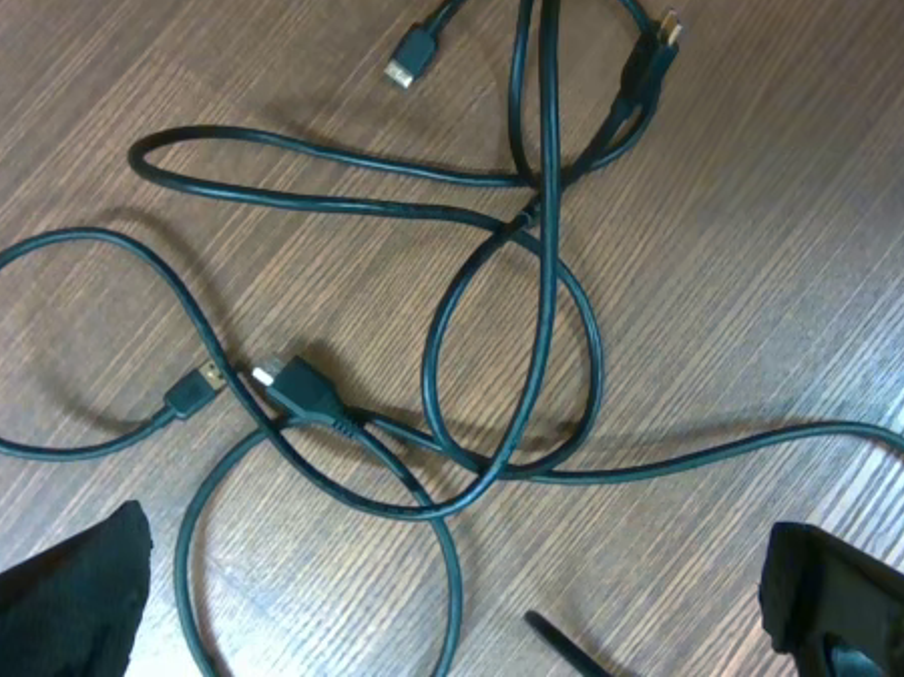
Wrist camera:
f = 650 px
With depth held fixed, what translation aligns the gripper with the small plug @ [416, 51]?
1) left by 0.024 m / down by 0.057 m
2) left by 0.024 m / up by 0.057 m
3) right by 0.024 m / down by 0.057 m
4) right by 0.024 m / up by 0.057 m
2)
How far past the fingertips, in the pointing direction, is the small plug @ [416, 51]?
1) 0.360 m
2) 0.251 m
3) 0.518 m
2)
